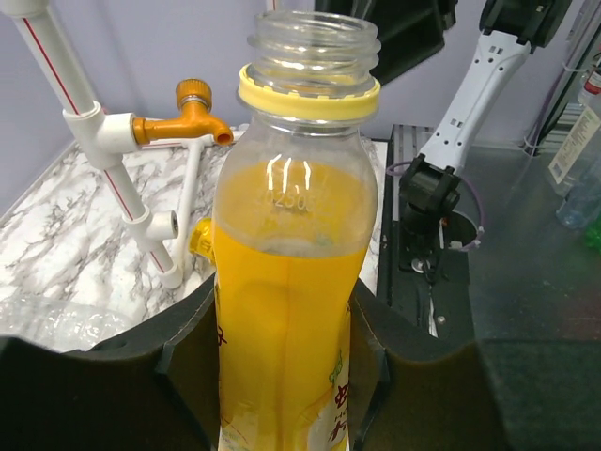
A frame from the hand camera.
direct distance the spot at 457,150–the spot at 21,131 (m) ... 0.824
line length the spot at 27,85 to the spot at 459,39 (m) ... 0.862
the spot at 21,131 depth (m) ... 0.735
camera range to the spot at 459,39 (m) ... 0.698
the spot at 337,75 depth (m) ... 0.068
